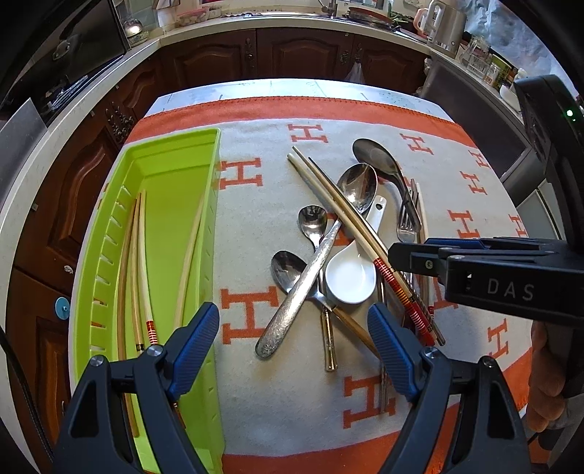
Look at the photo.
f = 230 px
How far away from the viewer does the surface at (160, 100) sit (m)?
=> 0.333 meters from the camera.
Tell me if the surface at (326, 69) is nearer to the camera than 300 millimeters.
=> No.
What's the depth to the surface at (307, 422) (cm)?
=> Approximately 13.2 centimeters.
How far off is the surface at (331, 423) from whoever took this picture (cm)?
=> Roughly 13.1 centimeters.
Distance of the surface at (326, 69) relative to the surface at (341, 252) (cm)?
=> roughly 86.7 centimeters
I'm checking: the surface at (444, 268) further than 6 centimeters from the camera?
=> Yes.
